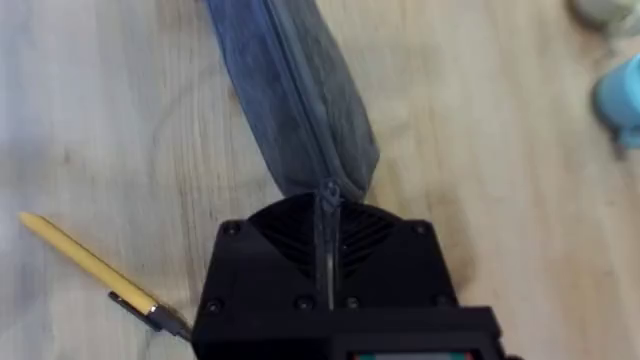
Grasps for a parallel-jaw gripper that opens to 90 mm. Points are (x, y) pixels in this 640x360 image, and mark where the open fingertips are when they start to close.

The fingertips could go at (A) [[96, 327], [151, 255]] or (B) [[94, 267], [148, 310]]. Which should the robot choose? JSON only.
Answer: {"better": "A", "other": "too_narrow"}

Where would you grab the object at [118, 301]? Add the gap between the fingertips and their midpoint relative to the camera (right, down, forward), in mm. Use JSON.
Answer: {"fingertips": [[101, 320], [141, 257]], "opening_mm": 48, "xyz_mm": [-142, 80, 255]}

